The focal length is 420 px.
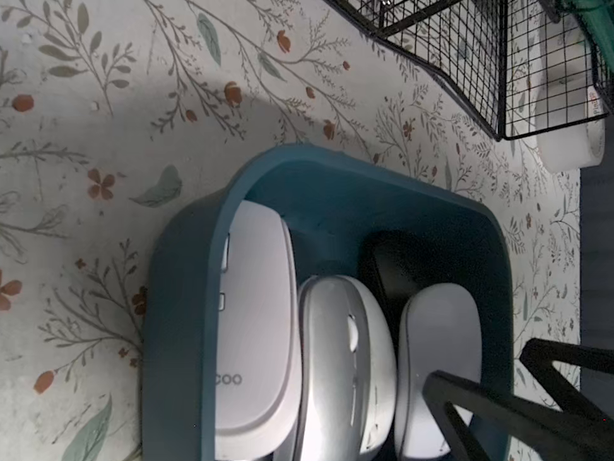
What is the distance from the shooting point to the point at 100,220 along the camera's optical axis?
162mm

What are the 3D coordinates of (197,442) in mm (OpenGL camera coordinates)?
(-32, -59, -116)

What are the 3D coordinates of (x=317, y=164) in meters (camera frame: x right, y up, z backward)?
(0.002, 0.023, -0.167)

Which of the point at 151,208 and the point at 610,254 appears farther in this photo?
the point at 610,254

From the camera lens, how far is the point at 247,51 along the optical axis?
0.233 meters

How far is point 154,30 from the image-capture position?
190mm

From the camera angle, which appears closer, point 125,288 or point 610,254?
point 125,288

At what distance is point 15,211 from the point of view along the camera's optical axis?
137mm

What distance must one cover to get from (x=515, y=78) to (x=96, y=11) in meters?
0.477

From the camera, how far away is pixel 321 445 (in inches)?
7.09

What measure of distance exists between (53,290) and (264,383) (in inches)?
3.39

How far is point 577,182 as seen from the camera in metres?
0.706

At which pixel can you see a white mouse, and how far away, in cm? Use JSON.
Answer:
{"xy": [435, 353], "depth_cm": 25.7}

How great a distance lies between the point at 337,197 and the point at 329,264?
60 mm

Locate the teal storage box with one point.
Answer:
(182,313)

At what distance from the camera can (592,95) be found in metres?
0.607

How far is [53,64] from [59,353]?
0.104m

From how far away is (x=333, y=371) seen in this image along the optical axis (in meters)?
0.188

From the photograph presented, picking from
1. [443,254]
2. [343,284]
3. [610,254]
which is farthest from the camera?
[610,254]
